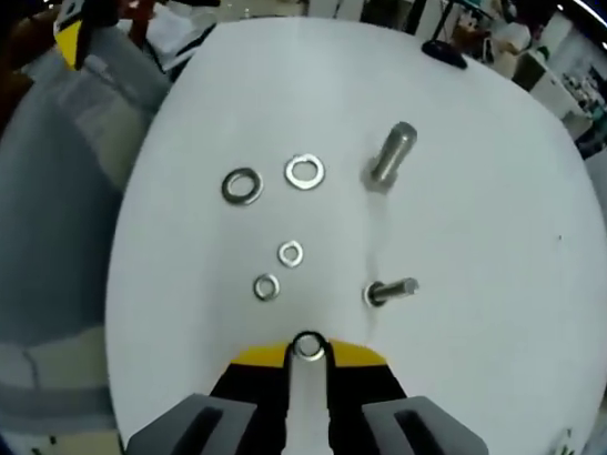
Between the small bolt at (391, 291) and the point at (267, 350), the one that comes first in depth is the point at (267, 350).
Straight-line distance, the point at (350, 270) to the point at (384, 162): 0.087m.
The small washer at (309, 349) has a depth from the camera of 0.121m.
